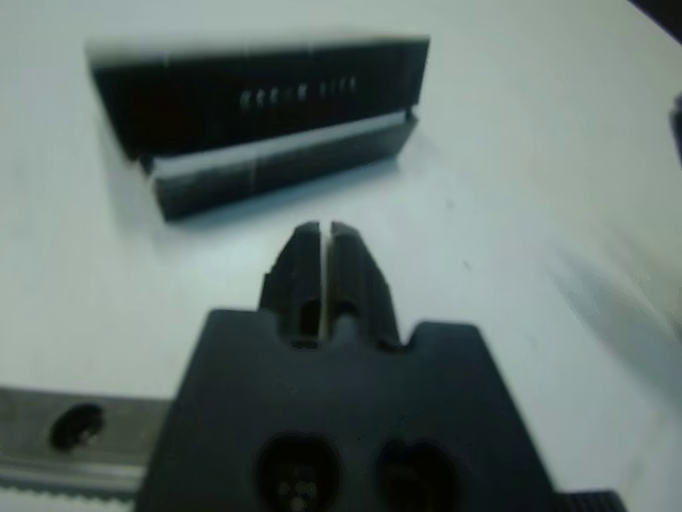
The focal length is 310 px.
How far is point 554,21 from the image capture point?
0.289m

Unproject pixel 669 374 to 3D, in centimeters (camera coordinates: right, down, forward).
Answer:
(15.0, 5.1, 13.0)

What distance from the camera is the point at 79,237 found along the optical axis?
10.0 cm

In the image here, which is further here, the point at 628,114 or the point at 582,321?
the point at 628,114

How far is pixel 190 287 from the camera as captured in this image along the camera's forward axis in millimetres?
101

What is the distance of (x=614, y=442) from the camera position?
110 mm

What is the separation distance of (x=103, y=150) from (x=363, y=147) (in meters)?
0.100

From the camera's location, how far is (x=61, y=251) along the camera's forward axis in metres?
0.097

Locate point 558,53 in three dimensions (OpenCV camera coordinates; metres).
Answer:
(0.195, -0.170, 0.256)

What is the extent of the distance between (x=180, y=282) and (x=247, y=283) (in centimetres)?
2.1

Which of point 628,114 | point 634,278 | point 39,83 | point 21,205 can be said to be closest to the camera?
point 21,205

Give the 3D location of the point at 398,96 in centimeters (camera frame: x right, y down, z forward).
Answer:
(3.1, -6.8, 13.2)

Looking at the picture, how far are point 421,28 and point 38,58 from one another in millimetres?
220

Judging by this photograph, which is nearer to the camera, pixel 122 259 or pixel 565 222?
pixel 122 259

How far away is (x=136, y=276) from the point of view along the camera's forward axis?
0.099 m

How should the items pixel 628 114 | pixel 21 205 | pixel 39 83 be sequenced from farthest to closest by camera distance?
pixel 628 114 → pixel 39 83 → pixel 21 205

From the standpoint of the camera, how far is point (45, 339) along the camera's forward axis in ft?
0.280

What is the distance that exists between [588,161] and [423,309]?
0.165 meters

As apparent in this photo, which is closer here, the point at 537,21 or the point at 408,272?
the point at 408,272

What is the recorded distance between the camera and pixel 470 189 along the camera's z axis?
15.3cm

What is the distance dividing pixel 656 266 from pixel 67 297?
0.850ft

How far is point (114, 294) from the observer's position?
3.74 inches

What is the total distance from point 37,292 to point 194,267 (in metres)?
0.043
